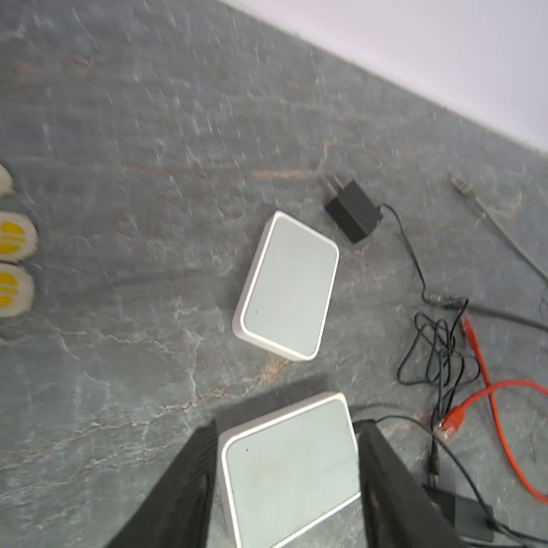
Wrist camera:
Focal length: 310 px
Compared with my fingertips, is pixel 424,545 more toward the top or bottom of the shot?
Bottom.
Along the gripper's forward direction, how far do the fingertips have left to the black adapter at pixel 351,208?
Roughly 23.2 cm.
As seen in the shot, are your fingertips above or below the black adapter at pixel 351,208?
Below.
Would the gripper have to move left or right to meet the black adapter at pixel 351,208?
Right.
